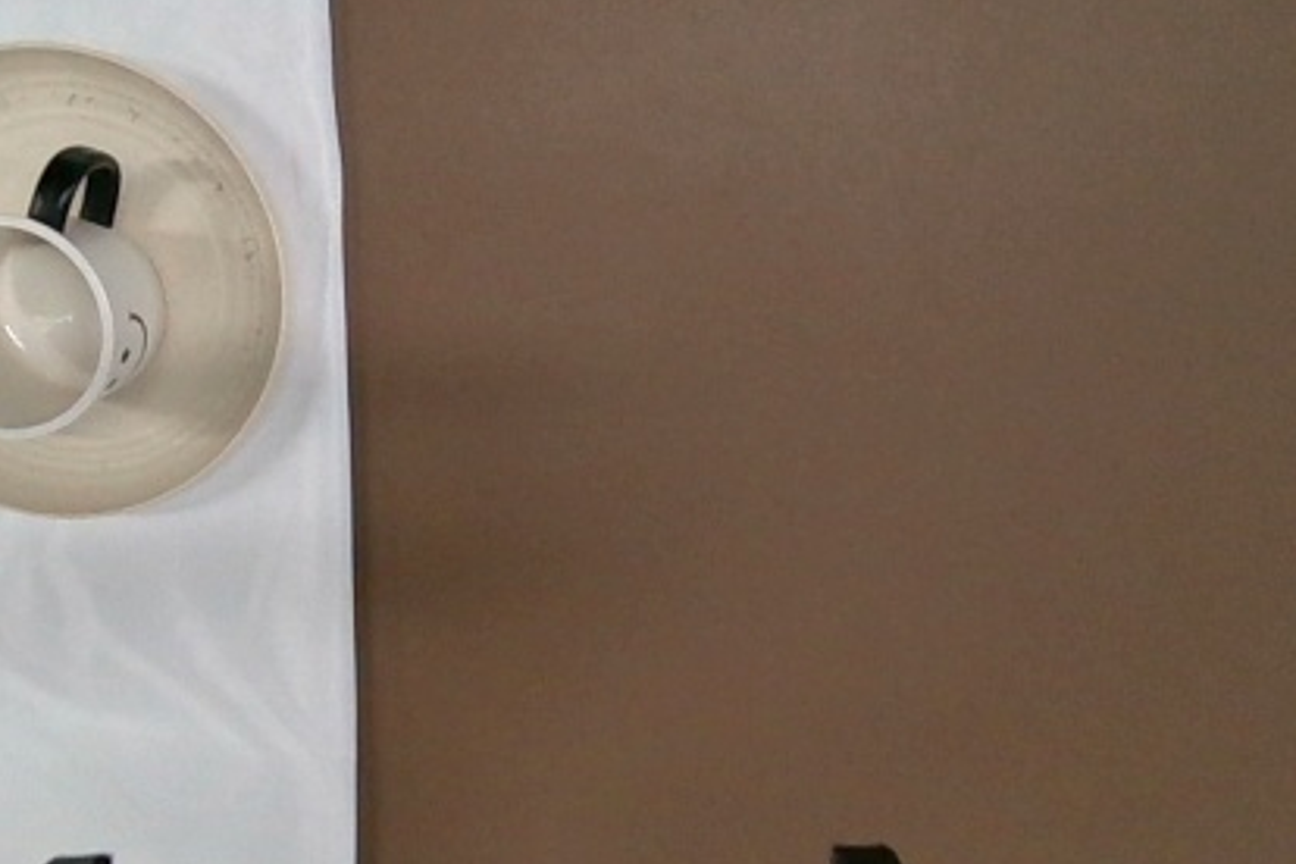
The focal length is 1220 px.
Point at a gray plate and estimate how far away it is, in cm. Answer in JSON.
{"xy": [211, 402], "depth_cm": 60.3}
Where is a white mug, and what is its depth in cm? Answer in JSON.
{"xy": [23, 327], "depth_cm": 59.8}
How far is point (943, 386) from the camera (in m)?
0.606
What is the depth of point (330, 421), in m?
0.611
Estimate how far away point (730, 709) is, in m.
0.643
